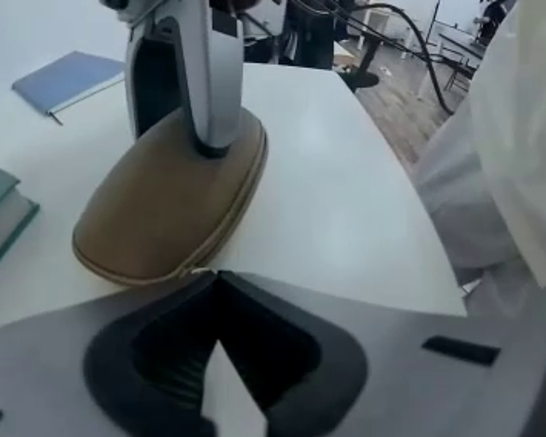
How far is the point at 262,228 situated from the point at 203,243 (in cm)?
6.8

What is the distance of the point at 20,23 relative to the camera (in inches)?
6.60

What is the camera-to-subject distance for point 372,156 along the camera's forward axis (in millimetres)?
251

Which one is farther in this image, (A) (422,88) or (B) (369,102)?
(A) (422,88)

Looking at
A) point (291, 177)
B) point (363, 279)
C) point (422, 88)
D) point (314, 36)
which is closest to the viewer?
point (363, 279)

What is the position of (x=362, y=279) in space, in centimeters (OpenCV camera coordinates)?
(6.2, 4.3, 16.5)

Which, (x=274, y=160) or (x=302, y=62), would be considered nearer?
(x=274, y=160)

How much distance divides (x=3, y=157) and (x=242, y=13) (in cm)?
28.6

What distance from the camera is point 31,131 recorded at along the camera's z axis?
0.169 metres

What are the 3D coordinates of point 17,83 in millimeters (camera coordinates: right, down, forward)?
(-451, -221, 209)

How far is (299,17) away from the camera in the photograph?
3.510 feet

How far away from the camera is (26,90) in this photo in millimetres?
203

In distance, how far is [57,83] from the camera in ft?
0.724

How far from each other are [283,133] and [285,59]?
4.425 ft

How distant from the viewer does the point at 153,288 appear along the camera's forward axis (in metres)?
0.094

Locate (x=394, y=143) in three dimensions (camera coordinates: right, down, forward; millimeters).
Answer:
(975, -539, 1740)

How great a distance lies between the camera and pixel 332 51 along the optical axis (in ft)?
3.784

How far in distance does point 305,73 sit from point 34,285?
447mm

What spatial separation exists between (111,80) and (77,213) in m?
0.246

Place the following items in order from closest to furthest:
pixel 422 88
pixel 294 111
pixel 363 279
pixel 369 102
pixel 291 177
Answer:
pixel 363 279, pixel 291 177, pixel 294 111, pixel 369 102, pixel 422 88

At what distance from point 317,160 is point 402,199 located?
8.8 cm

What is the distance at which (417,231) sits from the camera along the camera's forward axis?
0.199 m

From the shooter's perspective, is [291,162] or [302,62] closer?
[291,162]
